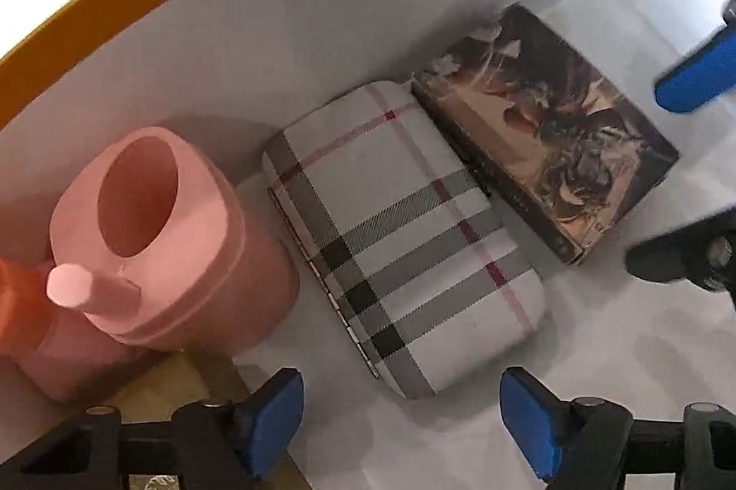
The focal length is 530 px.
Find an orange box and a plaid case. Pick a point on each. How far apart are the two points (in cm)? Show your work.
Orange box: at (66, 15), depth ≈ 9.1 cm
Plaid case: at (402, 234), depth ≈ 16.0 cm
Difference across the image ≈ 8.8 cm
Depth difference = 16.0 − 9.1 = 6.9 cm
Straight-line distance = √(difference across the image² + depth difference²) = √(8.8² + 6.9²) = 11.2 cm
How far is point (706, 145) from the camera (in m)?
0.19
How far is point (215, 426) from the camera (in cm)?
8.8
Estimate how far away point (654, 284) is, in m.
0.17
